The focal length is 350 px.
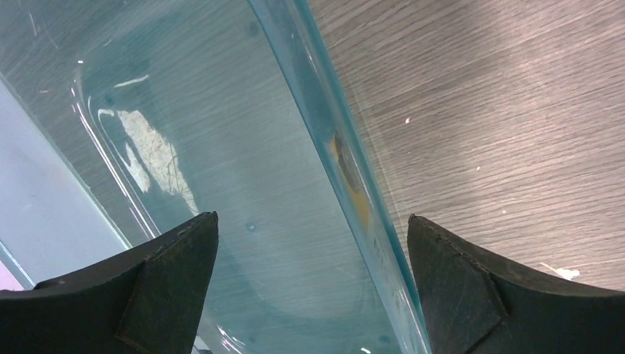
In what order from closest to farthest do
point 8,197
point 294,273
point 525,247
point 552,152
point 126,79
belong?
point 552,152 < point 525,247 < point 126,79 < point 294,273 < point 8,197

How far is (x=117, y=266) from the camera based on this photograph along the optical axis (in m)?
0.087

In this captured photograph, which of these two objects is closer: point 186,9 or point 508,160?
point 508,160

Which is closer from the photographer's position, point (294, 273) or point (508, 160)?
point (508, 160)

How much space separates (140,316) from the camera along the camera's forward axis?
8.5 centimetres

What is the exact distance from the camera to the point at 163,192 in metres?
0.271

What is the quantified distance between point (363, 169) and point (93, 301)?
0.159m

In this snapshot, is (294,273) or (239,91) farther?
(294,273)

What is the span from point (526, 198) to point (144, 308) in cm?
18.4

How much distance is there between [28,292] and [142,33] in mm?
195

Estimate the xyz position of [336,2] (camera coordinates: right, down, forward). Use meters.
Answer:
(0.012, -0.085, 0.170)

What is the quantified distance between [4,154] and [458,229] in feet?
1.260

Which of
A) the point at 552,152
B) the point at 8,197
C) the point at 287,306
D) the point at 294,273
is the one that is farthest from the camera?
the point at 8,197

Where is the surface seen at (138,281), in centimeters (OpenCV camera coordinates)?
(-4.2, 2.5, 8.4)

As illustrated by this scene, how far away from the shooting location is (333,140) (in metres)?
0.203

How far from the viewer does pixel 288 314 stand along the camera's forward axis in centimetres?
28.9

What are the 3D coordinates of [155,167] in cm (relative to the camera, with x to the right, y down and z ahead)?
(-11.8, -0.7, 26.2)

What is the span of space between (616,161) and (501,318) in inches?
5.50

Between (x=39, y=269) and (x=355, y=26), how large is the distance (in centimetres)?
34.6

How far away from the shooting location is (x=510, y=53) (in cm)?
15.5

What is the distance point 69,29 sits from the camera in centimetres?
22.9

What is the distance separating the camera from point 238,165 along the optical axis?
0.772 feet

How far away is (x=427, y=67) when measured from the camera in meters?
0.169
